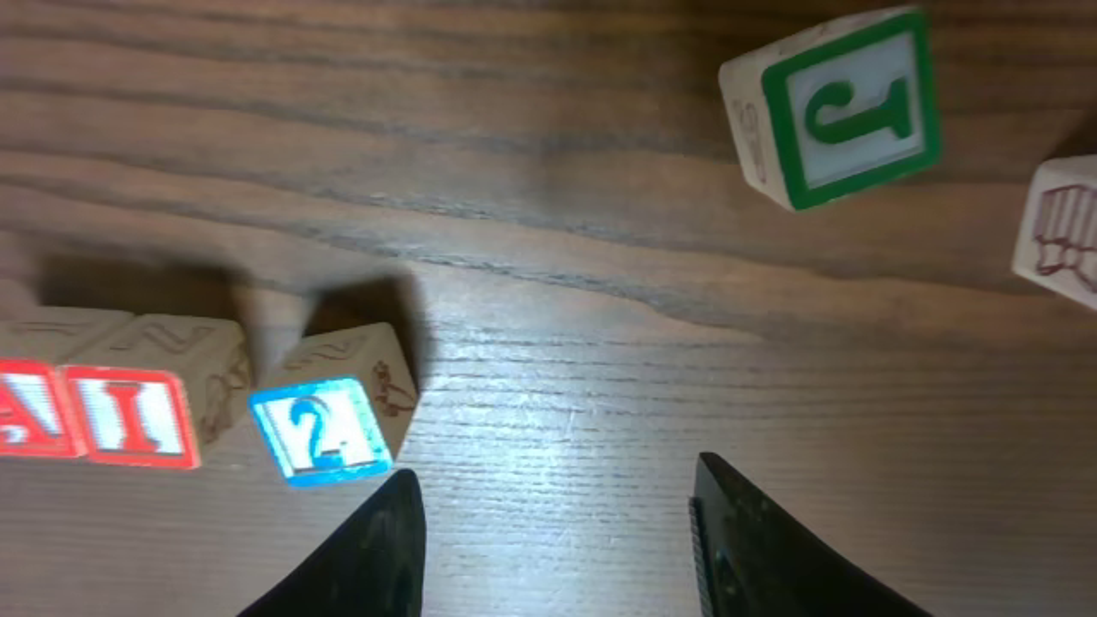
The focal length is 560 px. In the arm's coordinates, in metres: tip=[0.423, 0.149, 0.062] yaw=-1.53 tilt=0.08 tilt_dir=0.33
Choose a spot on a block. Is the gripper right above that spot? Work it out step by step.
Block: at (828, 93)
Where the gripper would land: (550, 342)
Error right in the picture ~ 0.053 m
Error up in the picture ~ 0.067 m
Picture right, in the arm's axes = (cos(yaw), sin(yaw)) = (cos(-1.53), sin(-1.53)) = (0.041, -0.999)
Picture up, in the arm's axes = (-sin(yaw), cos(yaw)) = (0.999, 0.041)
Move = error right * picture right + error up * picture up = 0.053 * (0.041, -0.999) + 0.067 * (0.999, 0.041) = (0.069, -0.050) m
Target = tip + move = (0.423, 0.149) + (0.069, -0.050) = (0.492, 0.099) m
Distance to move = sqrt(0.069**2 + (-0.050)**2) = 0.085 m
Lined up (within 0.02 m)? 0.085 >= 0.02, so no
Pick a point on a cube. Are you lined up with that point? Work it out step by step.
Cube: at (1056, 240)
Where the gripper would land: (550, 342)
Error right in the picture ~ 0.122 m
Error up in the picture ~ 0.034 m
Picture right, in the arm's axes = (cos(yaw), sin(yaw)) = (cos(-1.53), sin(-1.53)) = (0.041, -0.999)
Picture up, in the arm's axes = (-sin(yaw), cos(yaw)) = (0.999, 0.041)
Move = error right * picture right + error up * picture up = 0.122 * (0.041, -0.999) + 0.034 * (0.999, 0.041) = (0.039, -0.120) m
Target = tip + move = (0.423, 0.149) + (0.039, -0.120) = (0.462, 0.029) m
Distance to move = sqrt(0.039**2 + (-0.120)**2) = 0.126 m
Lined up (within 0.02 m)? 0.126 >= 0.02, so no
